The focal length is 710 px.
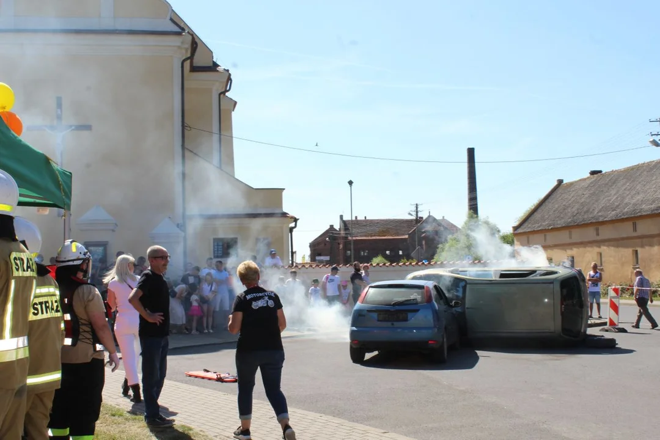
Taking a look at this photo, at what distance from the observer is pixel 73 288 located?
18.0ft

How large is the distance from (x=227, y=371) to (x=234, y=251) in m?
15.2

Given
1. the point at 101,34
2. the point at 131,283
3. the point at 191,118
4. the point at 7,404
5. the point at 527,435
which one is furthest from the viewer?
the point at 191,118

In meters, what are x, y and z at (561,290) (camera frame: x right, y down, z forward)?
(4.27, 1.30, 13.12)

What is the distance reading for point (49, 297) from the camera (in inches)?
164

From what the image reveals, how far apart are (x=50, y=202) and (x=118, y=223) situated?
17564 millimetres

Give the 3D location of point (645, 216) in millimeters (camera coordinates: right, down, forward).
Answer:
(20031, -214, 45375)

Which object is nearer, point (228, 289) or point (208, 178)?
point (228, 289)

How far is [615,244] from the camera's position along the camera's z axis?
158 ft

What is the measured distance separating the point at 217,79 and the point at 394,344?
20.8 m

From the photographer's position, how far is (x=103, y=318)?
552cm

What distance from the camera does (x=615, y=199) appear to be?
5134cm

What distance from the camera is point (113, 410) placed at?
7.48 m

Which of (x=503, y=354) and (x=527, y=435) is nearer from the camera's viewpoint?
(x=527, y=435)

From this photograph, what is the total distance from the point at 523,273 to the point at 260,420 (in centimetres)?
785

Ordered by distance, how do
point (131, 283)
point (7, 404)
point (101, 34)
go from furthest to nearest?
point (101, 34)
point (131, 283)
point (7, 404)

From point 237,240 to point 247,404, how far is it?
2014 cm

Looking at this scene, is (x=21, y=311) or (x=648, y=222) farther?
(x=648, y=222)

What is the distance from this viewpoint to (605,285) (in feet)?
153

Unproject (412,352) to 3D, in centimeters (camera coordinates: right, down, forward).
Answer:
(155, 248, 1339)

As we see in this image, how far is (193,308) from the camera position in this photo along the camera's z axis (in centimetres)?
1698

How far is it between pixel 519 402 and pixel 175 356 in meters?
6.94

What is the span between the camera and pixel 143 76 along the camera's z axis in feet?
81.1
